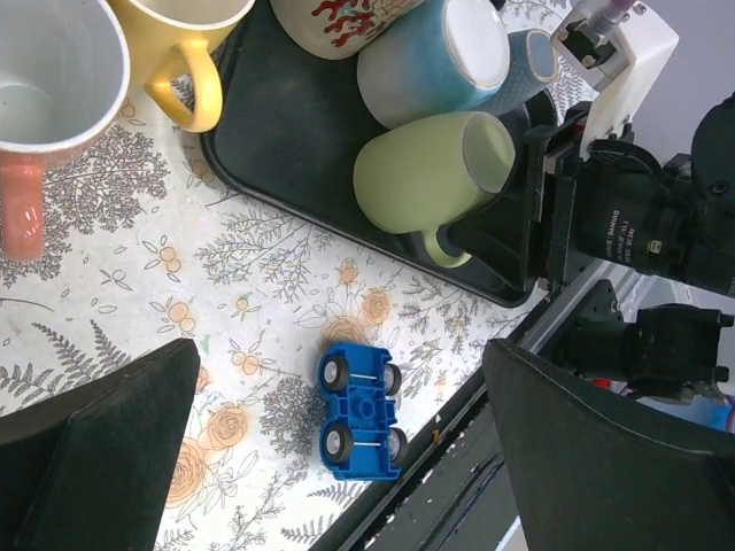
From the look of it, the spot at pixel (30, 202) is 7.6 in from the camera.
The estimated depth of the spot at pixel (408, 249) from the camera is 16.3 in.
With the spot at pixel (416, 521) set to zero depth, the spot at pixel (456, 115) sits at -3.2 in.
